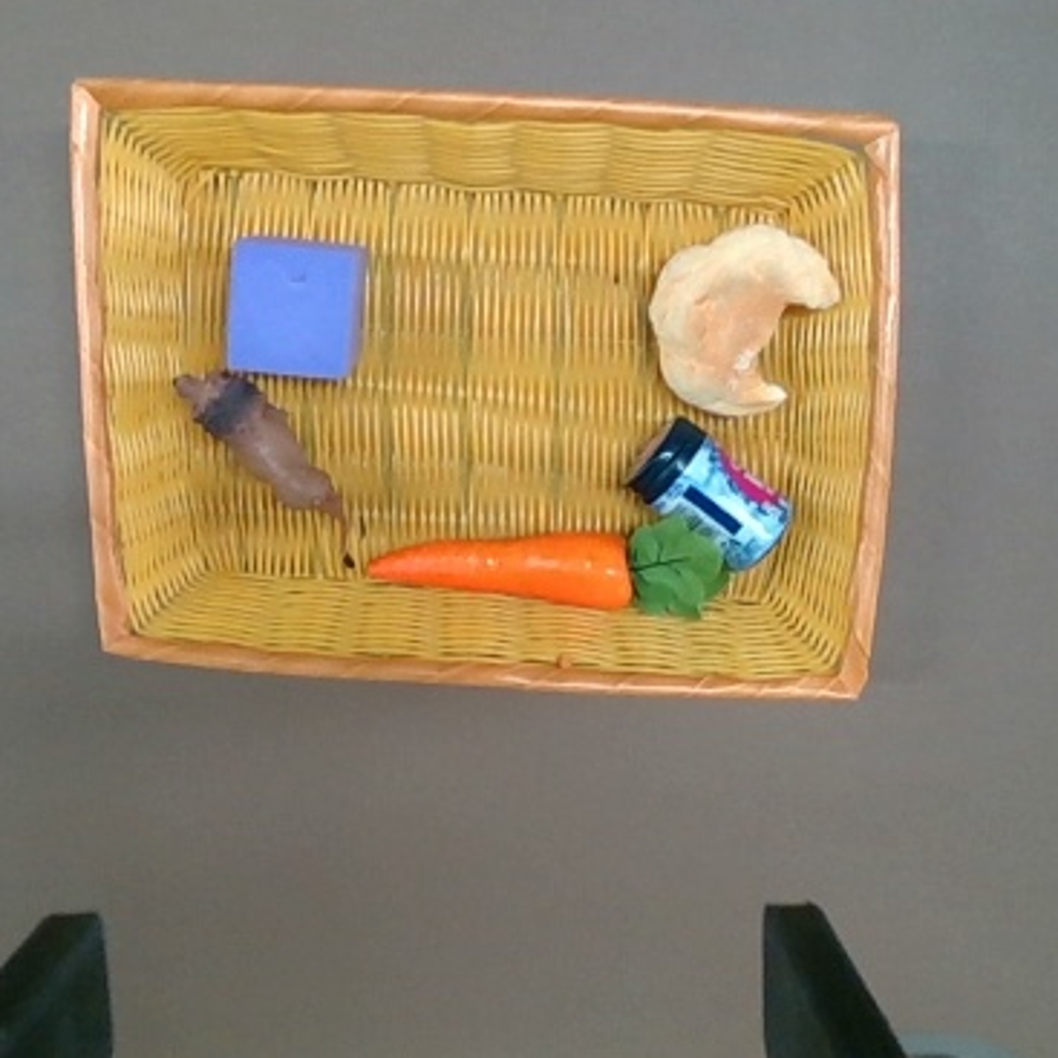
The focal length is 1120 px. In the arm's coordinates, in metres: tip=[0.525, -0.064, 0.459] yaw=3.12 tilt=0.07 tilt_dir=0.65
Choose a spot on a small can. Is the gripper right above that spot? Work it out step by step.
Small can: pixel (684, 477)
Going straight down, the gripper lands at: (528, 497)
Error right in the image ≈ 0.080 m
Error up in the image ≈ 0.016 m
Image right, in the arm's axes = (cos(yaw), sin(yaw)) = (cos(3.12), sin(3.12)) = (-1.000, 0.022)
Image up, in the arm's axes = (-sin(yaw), cos(yaw)) = (-0.022, -1.000)
Move = error right * image right + error up * image up = 0.080 * (-1.000, 0.022) + 0.016 * (-0.022, -1.000) = (-0.080, -0.014) m
New position = tip + move = (0.525, -0.064) + (-0.080, -0.014) = (0.445, -0.078) m
Distance to move = sqrt((-0.080)^2 + (-0.014)^2) = 0.081 m
Lined up (within 0.02 m)? 0.081 >= 0.02, so no
